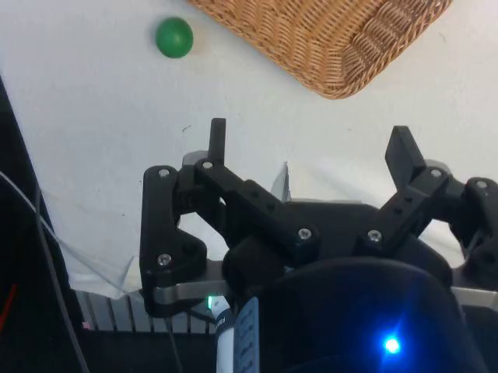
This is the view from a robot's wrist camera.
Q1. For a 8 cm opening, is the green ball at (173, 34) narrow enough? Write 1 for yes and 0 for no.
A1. 1

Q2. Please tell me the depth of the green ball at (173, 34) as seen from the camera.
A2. 52.1 cm

